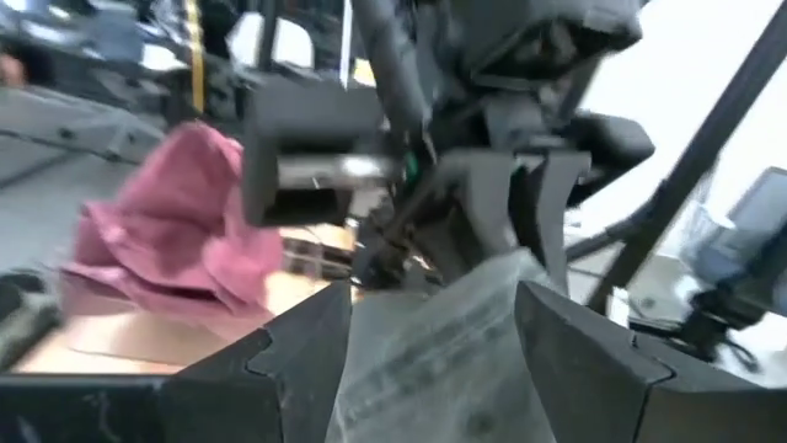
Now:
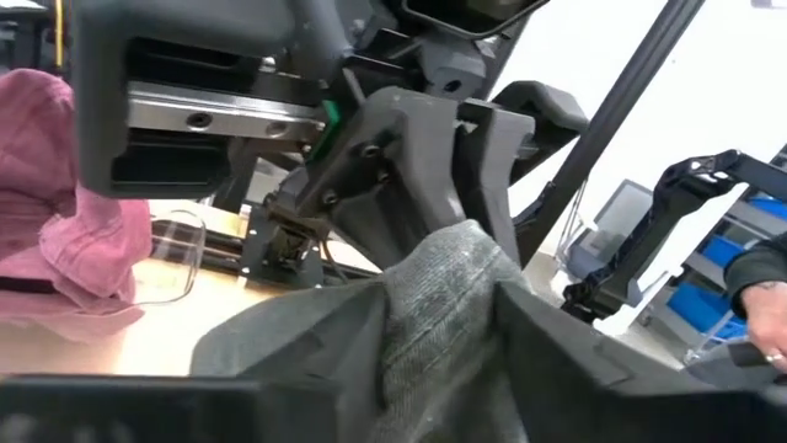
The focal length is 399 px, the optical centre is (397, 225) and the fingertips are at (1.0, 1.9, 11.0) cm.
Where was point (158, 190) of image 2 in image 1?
[291, 221]
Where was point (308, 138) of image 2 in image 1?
[394, 180]
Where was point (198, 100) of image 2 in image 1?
[321, 164]
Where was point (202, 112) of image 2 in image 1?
[323, 173]
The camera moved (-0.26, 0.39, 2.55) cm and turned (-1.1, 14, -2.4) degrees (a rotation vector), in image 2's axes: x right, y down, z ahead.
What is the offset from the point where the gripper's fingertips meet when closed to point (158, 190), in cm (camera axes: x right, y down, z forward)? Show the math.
Match in image 1: (291, 221)
Lens distortion: too large to triangulate
Depth by eye ≈ 11.1 cm
Right of the camera = (x - centre x) * depth / focal length = (158 - 397) * 11.1 / 399 = -6.6 cm
Down from the camera = (y - centre y) * depth / focal length = (190 - 225) * 11.1 / 399 = -1.0 cm
From the fingertips = (right, down, depth) - fingertips = (-6.6, -1.0, 11.1) - (1.0, 1.9, 11.0) = (-7.6, -2.9, 0.1) cm
Would closing now pinch that exact spot? no
